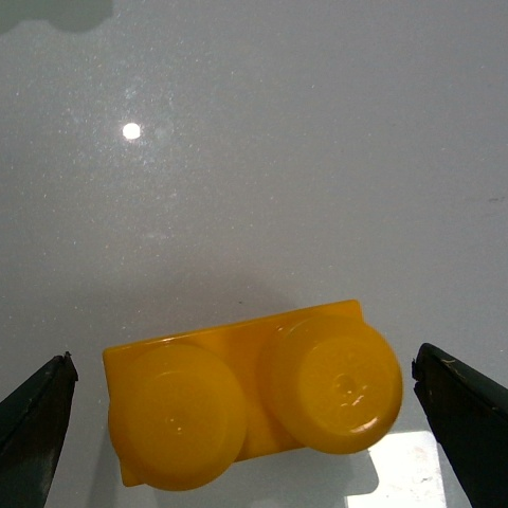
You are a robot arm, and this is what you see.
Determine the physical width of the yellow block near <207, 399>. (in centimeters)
2.8
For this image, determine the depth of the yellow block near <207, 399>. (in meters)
0.079
